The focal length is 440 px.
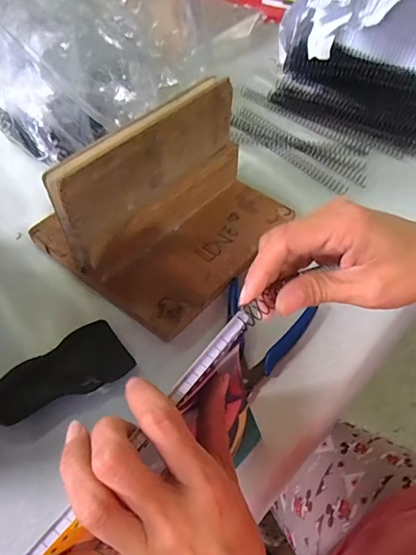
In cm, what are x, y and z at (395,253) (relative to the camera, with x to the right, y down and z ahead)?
(10.2, -1.2, 24.3)

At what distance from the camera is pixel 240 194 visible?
0.494m

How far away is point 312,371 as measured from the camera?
0.380 metres

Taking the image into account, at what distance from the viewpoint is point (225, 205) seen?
483 mm

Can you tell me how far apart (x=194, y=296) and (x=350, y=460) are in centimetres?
26.8

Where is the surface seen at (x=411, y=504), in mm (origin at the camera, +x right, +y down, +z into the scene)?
(193, 215, 402)

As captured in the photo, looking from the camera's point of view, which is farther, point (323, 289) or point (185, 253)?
point (185, 253)

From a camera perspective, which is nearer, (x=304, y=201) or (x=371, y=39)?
(x=304, y=201)

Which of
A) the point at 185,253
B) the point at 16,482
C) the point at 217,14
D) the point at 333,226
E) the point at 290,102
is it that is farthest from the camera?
the point at 217,14

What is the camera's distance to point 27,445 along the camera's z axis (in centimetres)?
33.5

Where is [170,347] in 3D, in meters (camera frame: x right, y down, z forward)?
(-0.035, 0.065, 0.397)

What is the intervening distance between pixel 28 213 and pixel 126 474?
15.42 inches

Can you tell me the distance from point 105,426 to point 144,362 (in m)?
0.193

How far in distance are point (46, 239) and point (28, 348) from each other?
12.2 cm

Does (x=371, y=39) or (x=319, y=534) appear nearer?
(x=319, y=534)

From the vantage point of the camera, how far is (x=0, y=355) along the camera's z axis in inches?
15.04

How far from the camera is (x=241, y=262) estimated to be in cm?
43.7

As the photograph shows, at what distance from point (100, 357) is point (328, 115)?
45.5 cm

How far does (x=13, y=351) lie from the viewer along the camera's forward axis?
1.262 ft

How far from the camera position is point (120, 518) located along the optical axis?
0.173 metres

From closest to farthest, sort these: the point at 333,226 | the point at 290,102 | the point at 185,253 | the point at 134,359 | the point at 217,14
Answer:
the point at 333,226 < the point at 134,359 < the point at 185,253 < the point at 290,102 < the point at 217,14

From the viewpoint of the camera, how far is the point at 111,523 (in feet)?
0.556

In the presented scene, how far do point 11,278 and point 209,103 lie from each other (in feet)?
0.854
